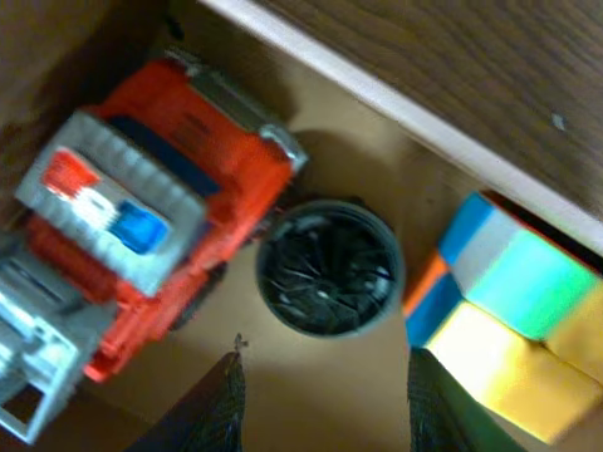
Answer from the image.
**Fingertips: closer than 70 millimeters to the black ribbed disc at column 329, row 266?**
Yep

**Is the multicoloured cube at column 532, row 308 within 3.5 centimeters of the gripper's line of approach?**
Nope

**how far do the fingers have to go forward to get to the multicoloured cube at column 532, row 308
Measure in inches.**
Approx. 0.8 inches

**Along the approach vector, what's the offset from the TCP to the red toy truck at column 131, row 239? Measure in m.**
Approx. 0.013 meters

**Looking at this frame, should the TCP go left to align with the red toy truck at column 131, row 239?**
Yep

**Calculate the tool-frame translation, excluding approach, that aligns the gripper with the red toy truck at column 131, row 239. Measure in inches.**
1.7 inches left; 1.1 inches up

